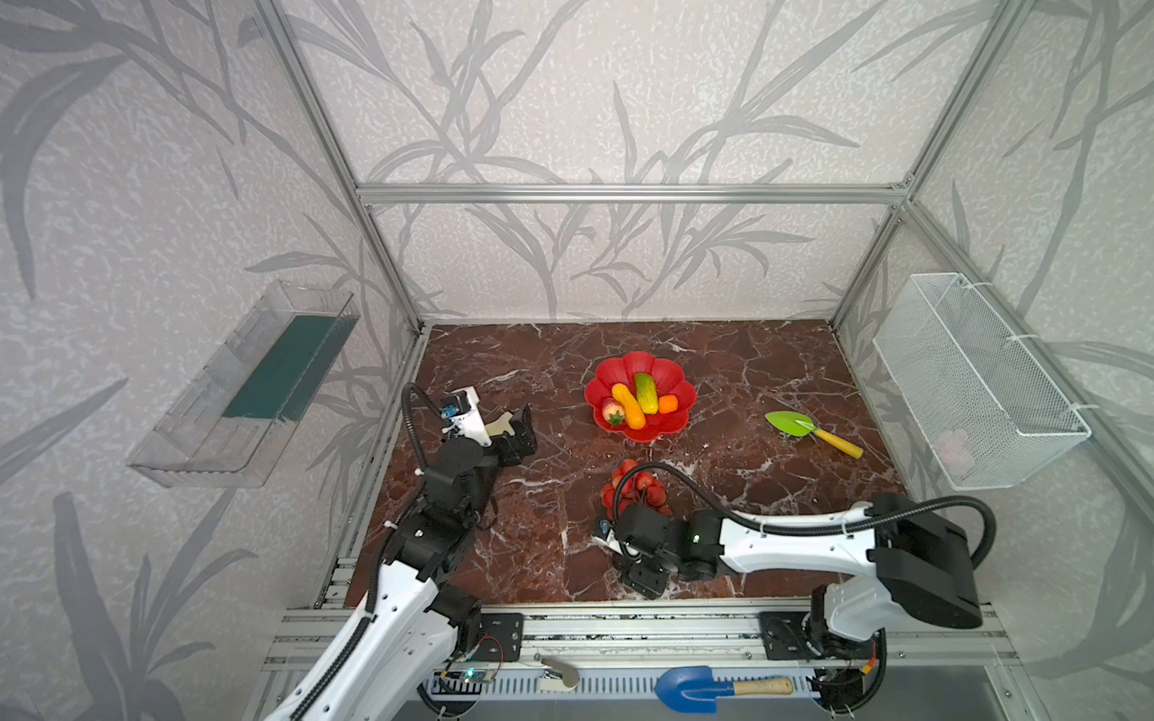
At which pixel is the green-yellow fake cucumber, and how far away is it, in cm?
(645, 387), 104.4 cm
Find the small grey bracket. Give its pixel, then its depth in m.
(556, 675), 0.714 m
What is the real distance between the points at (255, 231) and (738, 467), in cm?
99.7
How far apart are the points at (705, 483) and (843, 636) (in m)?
0.361
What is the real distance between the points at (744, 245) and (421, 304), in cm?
87.2
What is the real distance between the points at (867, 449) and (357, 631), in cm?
100.2
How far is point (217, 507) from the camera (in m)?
0.653
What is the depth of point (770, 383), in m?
1.112
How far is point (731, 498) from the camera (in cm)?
92.3
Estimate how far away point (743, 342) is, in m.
1.206
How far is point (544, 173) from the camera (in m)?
0.947
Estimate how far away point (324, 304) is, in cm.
89.1
